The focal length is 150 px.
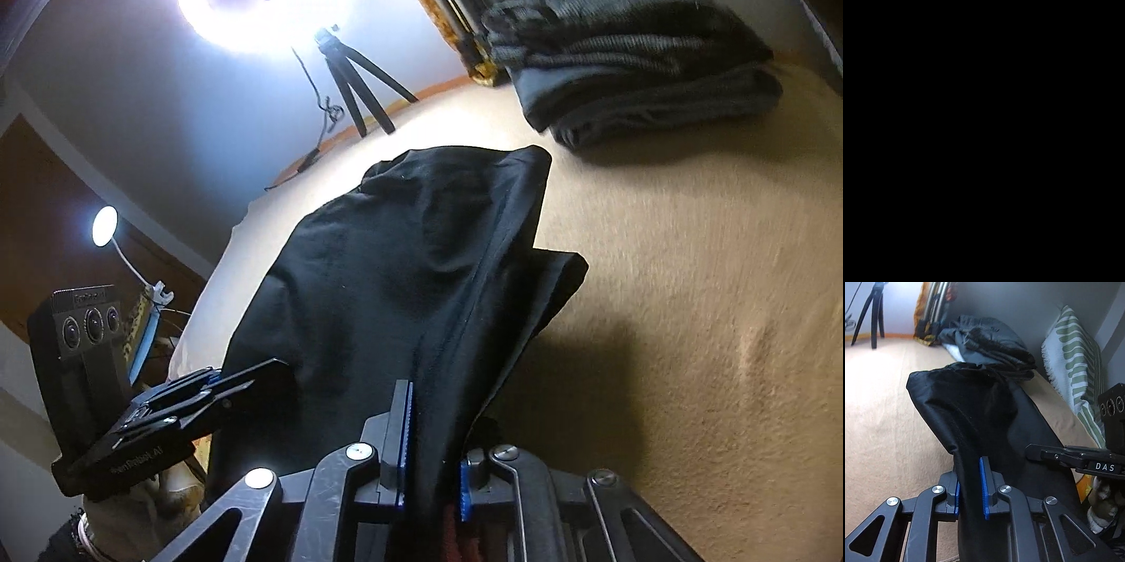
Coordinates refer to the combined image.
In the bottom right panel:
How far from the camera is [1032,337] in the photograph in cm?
62.9

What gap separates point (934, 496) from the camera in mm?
68

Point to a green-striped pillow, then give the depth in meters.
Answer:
(1076,362), 0.553 meters

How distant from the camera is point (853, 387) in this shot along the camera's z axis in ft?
0.590

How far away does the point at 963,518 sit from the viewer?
92mm

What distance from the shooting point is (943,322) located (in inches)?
14.92

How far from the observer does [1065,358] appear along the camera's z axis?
580 mm

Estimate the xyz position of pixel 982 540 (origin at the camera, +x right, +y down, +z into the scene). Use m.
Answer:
(0.001, 0.086, 0.084)

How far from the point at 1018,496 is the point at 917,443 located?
15.0cm

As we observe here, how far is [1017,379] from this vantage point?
0.409m

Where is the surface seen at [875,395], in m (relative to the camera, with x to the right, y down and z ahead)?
(-0.180, -0.045, 0.194)

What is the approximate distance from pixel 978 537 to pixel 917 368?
1.038 ft

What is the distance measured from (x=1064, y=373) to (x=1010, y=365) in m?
0.409

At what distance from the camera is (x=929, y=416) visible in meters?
0.109

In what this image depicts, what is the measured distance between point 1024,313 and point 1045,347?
0.201 metres

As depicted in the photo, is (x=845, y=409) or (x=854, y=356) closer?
(x=845, y=409)

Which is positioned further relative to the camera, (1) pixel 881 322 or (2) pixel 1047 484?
(1) pixel 881 322

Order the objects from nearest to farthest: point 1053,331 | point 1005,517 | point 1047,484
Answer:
point 1005,517, point 1047,484, point 1053,331
